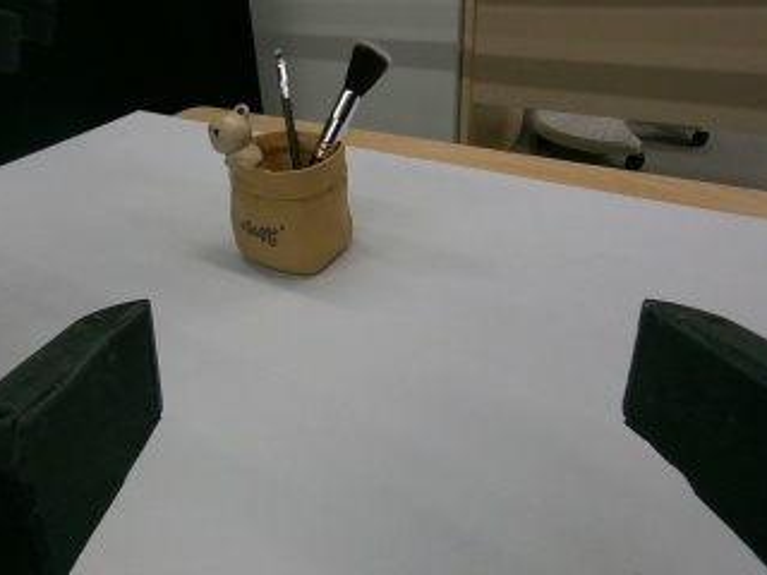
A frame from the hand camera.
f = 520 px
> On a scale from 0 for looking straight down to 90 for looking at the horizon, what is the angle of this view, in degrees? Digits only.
53
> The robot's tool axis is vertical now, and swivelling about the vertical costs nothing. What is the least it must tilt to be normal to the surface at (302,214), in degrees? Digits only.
88
